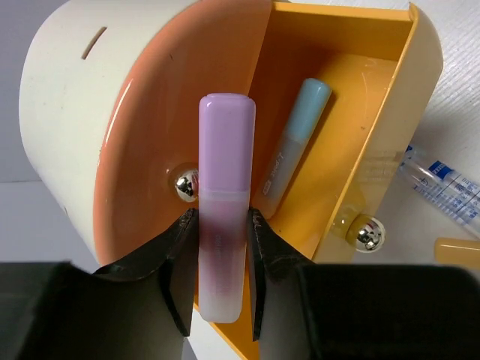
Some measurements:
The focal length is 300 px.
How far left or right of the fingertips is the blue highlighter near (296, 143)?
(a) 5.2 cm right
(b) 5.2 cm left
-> (a) 5.2 cm right
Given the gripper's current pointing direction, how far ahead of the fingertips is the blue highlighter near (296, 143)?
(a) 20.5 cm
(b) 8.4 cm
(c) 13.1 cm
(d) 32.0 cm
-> (b) 8.4 cm
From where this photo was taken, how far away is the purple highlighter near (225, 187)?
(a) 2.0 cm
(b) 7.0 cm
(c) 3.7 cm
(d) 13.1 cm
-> (d) 13.1 cm
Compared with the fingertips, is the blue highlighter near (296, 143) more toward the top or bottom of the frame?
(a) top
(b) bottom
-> (a) top
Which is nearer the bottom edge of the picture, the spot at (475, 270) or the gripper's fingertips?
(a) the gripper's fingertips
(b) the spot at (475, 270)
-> (b) the spot at (475, 270)
